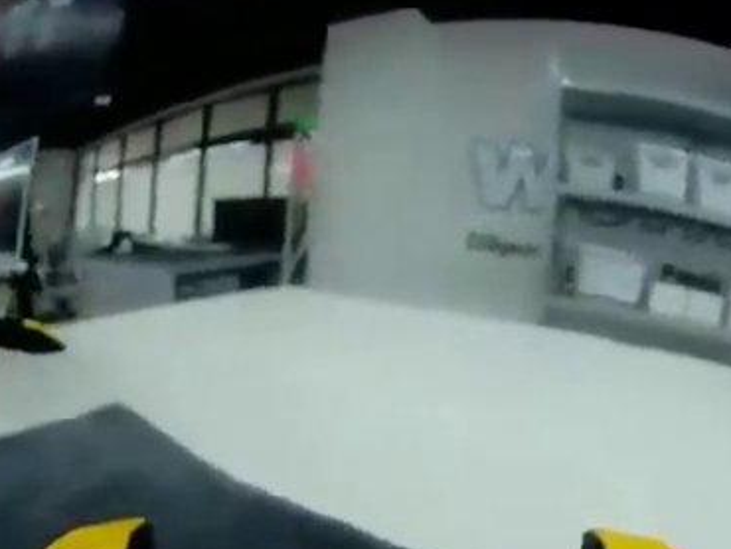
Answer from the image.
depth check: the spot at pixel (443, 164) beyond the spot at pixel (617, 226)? yes
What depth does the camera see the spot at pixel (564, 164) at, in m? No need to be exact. Maybe 2.0 meters.
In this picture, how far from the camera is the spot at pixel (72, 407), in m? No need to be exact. The depth is 0.4 meters.
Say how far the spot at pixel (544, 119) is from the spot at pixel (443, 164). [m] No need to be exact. Somewhere around 0.7 meters.
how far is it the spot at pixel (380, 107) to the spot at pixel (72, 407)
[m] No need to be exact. About 2.9 meters.
